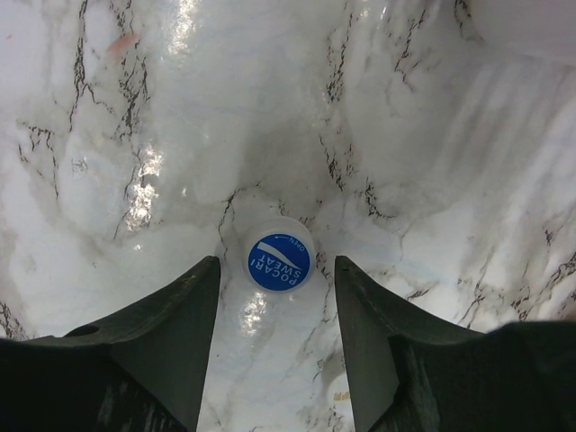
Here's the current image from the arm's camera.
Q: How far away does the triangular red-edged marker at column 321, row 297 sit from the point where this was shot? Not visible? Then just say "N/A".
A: N/A
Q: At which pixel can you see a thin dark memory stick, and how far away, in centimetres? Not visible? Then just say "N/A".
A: N/A
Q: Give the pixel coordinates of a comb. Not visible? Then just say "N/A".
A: N/A
Q: Find the Pocari Sweat cap and give the pixel. Not visible? Then just say "N/A".
A: column 279, row 261
Q: Give the pixel coordinates of the marble table. Not visible? Then just say "N/A".
A: column 432, row 135
